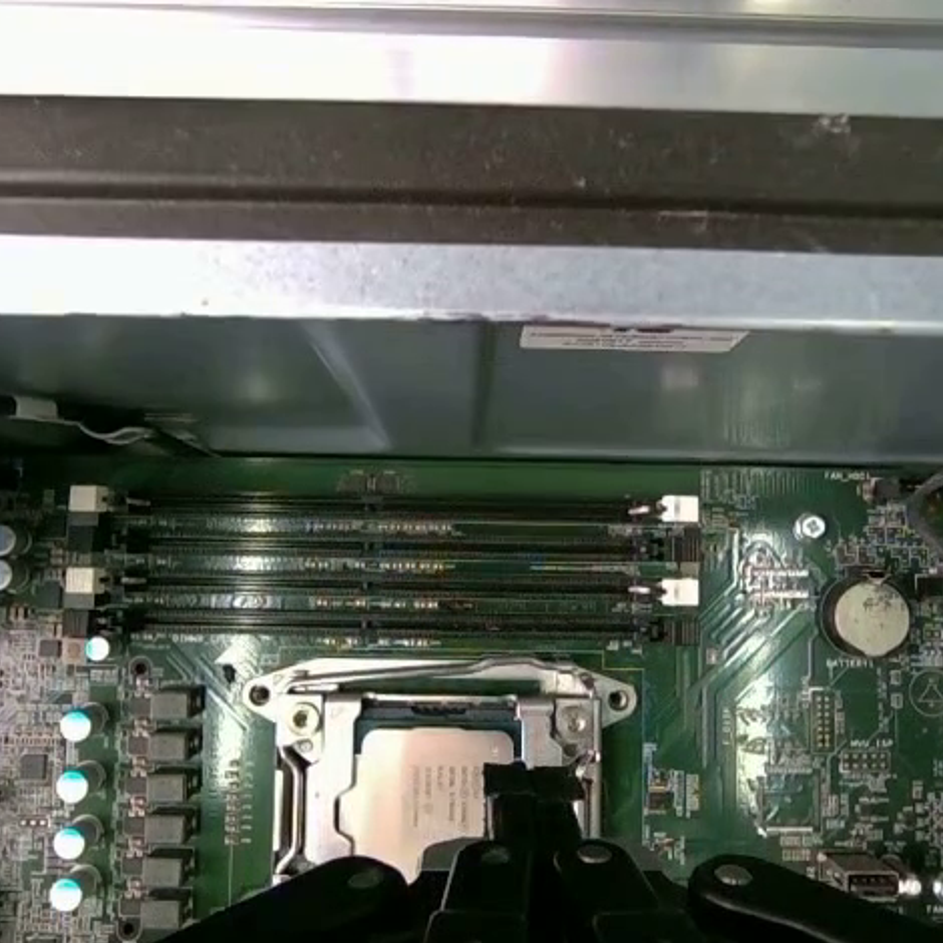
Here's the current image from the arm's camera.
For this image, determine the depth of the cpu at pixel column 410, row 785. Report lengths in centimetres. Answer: 19.9 centimetres from the camera.
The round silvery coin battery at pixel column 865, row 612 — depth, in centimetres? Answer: 20.7 centimetres.
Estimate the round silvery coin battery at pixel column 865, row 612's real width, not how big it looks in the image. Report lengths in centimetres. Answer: Around 2.4 centimetres, I'd say.
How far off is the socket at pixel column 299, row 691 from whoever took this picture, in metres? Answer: Approximately 0.206 metres.
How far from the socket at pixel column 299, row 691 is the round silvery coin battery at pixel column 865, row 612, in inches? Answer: Around 5.9 inches.
